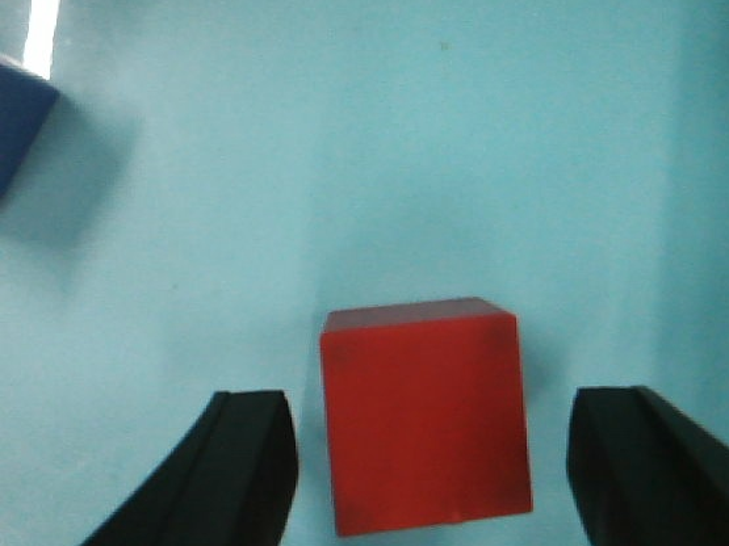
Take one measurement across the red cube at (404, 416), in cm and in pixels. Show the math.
Physical size ≈ 3.5 cm
Endpoints: (327, 423), (523, 406)
Size in pixels = √((523 - 327)² + (423 - 406)²) = 197 px
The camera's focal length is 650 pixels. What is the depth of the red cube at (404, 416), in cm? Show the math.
Distance = focal length · physical size / size in pixels = 650 · 3.5 / 197 = 11.5 cm
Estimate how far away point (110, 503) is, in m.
0.147
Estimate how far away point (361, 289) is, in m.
0.150
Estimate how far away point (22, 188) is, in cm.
14.4
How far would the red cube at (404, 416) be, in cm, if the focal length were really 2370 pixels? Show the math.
Distance = focal length · physical size / size in pixels = 2370 · 3.5 / 197 = 42.1 cm
